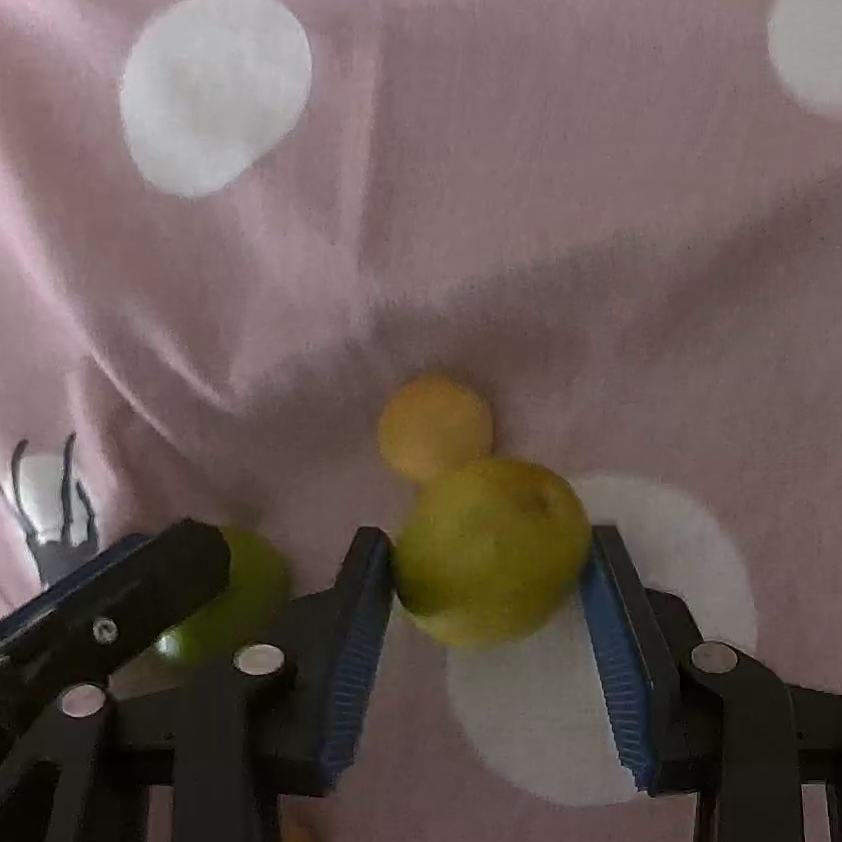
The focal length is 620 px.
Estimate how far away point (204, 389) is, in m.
0.163
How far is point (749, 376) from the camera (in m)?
0.126
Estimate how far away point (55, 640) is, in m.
0.084
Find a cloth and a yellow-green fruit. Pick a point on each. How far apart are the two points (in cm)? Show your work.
Cloth: at (804, 97), depth ≈ 11.7 cm
Yellow-green fruit: at (493, 549), depth ≈ 10.1 cm
Offset in the image plane ≈ 11.7 cm
Depth offset = 11.7 - 10.1 = 1.6 cm
Total distance = sqrt(offset in the image plane^2 + depth offset^2) = sqrt(11.7^2 + 1.6^2) = 11.8 cm
